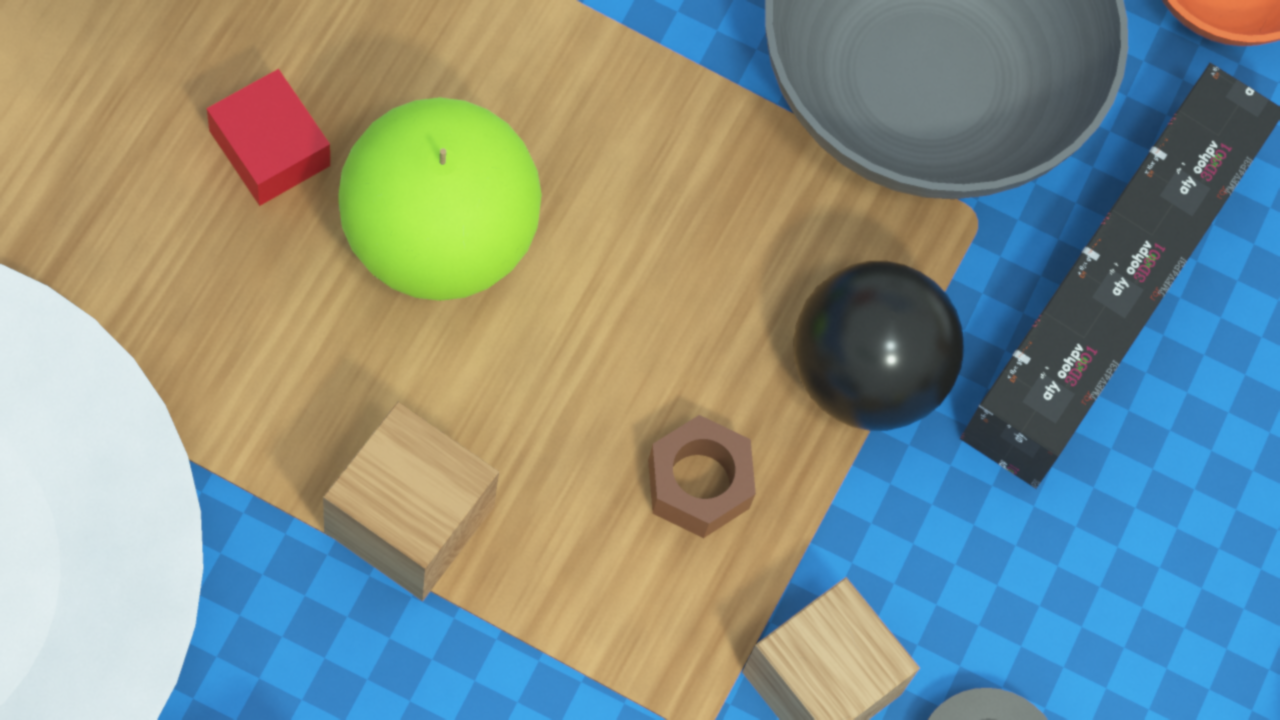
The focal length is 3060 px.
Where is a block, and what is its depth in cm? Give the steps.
Location: (269, 137)
Edges: (238, 91), (299, 182)
Size in the image = sqrt((299 - 238)**2 + (182 - 91)**2) = 110 px
True size ~ 4.4 cm
Distance from the camera = focal length * true size / size in the image = 3060 * 4.4 / 110 = 122.4 cm
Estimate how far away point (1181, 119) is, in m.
1.231
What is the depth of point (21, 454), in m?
1.182
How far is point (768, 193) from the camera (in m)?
1.250
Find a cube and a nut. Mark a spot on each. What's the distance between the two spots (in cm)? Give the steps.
Cube: pixel (410, 500), depth ~ 114.3 cm
Nut: pixel (713, 447), depth ~ 119.7 cm
Offset across the image ~ 11.6 cm
Depth offset = 119.7 - 114.3 = 5.4 cm
Straight-line distance = sqrt(offset across the image**2 + depth offset**2) = sqrt(11.6**2 + 5.4**2) = 12.8 cm
